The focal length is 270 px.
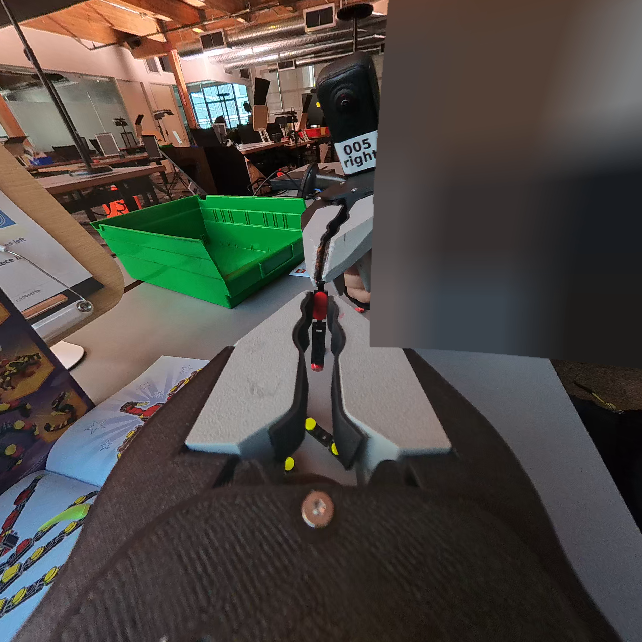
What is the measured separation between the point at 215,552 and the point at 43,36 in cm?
794.2

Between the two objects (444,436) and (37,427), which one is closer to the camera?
(444,436)

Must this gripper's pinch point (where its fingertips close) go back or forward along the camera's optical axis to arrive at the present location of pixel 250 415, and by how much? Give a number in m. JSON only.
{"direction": "back", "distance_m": 0.081}

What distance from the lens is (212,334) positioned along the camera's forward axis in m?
0.332

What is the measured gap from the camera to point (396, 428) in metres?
0.068

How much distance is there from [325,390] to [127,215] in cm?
48.1

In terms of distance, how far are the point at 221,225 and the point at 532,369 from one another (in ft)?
1.881

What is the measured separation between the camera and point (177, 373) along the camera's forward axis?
278 millimetres

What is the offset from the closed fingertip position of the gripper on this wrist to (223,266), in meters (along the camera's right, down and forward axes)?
(-0.181, -0.087, 0.348)

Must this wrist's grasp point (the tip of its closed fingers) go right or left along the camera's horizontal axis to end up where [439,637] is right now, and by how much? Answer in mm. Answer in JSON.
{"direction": "right", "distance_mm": 16}

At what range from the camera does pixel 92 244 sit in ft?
1.011

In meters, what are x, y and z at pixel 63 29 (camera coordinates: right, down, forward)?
(-4.396, -4.966, 4.590)

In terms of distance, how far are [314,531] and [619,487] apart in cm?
35.8

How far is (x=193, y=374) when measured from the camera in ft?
0.906

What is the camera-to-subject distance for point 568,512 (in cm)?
15.6

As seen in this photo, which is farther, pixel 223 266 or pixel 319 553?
pixel 223 266

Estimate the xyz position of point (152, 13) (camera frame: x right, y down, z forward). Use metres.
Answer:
(-3.061, -5.584, 4.897)

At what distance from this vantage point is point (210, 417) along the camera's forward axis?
7.1cm

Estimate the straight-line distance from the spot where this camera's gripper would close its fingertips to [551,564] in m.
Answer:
0.127

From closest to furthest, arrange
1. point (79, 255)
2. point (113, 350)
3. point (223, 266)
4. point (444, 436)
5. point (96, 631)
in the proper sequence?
point (96, 631)
point (444, 436)
point (79, 255)
point (113, 350)
point (223, 266)

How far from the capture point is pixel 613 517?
0.502 ft

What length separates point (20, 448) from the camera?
0.187 m

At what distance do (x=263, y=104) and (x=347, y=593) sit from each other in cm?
381.3

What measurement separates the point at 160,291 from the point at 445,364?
434 millimetres

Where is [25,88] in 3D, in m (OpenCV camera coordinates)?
(-4.864, -3.828, 4.440)

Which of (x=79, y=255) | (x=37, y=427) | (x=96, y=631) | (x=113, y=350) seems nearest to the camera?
(x=96, y=631)

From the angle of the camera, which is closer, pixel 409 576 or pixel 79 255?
pixel 409 576
